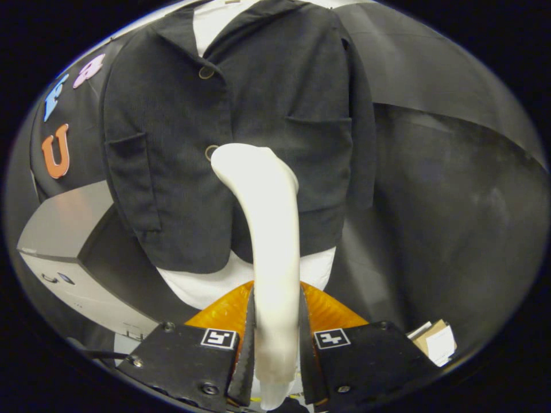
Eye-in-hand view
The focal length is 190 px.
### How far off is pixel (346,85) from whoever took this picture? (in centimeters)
18.6 cm

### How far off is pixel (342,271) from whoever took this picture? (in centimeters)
86.7 cm

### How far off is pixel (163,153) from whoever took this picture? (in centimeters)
17.1 cm

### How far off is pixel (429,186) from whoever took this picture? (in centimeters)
35.1 cm

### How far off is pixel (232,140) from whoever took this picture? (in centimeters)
19.7 cm

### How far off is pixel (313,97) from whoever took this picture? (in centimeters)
18.7 cm

